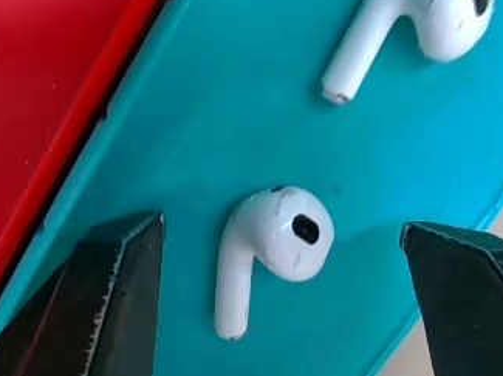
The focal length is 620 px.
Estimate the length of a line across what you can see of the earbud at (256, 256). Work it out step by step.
Physical span ≈ 2.4 cm
Edge pixels: (215, 291), (321, 203)
Apparent span = sqrt((321 - 215)^2 + (291 - 203)^2) = 138 px
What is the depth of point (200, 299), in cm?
10.9
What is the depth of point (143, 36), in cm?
7.3
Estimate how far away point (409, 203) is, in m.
0.112
